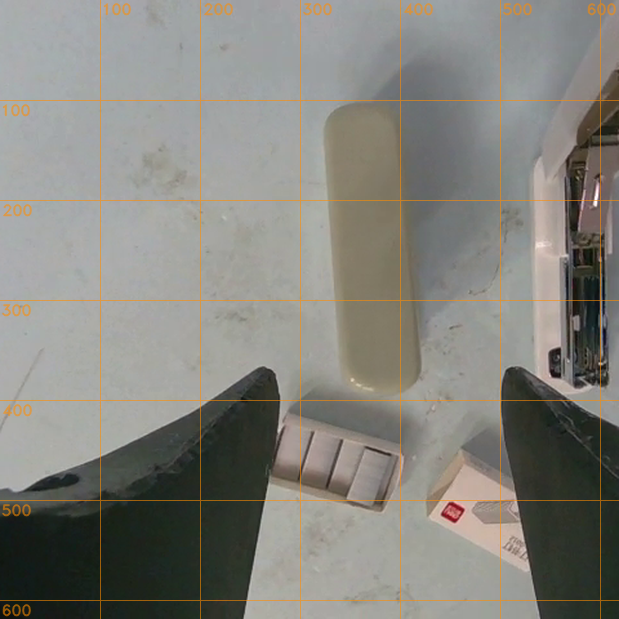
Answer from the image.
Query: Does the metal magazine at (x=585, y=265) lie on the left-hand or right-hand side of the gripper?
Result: From what I can see, right.
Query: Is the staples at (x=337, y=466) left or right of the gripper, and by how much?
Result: Estimate: 0.9 in to the left.
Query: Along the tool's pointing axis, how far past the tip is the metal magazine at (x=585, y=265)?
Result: I'd say 2.9 in.
